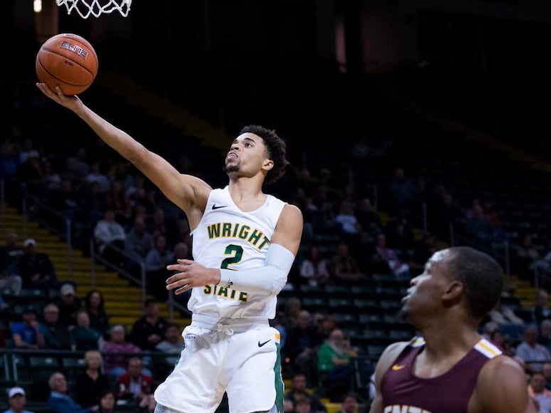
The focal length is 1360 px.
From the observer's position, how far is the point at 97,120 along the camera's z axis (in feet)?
23.8

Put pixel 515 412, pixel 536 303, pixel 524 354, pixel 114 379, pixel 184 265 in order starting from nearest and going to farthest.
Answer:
pixel 515 412 → pixel 184 265 → pixel 114 379 → pixel 524 354 → pixel 536 303

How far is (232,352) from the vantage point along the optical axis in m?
7.16

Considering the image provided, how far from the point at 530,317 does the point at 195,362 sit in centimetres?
1563

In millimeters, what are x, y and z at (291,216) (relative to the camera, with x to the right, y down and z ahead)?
(88, 52, 7373)

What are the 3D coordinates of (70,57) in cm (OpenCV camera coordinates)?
(-111, -81, 737)

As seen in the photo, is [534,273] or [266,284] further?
[534,273]

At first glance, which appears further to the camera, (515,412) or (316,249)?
(316,249)

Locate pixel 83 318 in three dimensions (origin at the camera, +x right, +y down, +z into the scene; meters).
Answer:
(-2.39, 1.40, 16.87)

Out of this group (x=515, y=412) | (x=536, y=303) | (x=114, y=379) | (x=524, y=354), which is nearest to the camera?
(x=515, y=412)

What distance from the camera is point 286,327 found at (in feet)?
60.5

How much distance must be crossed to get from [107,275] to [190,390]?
14050mm

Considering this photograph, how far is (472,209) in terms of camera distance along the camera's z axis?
2506cm

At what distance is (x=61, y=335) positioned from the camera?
16798 millimetres

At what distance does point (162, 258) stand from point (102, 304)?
2127mm

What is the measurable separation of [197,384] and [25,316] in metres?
9.72

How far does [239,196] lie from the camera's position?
7476 mm

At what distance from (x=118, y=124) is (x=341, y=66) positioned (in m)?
8.84

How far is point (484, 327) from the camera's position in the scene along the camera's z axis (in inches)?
798

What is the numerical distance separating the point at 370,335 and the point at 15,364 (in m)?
6.00

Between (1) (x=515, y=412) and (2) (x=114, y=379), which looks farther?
(2) (x=114, y=379)

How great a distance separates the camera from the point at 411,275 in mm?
22706

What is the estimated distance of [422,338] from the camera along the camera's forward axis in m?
5.18
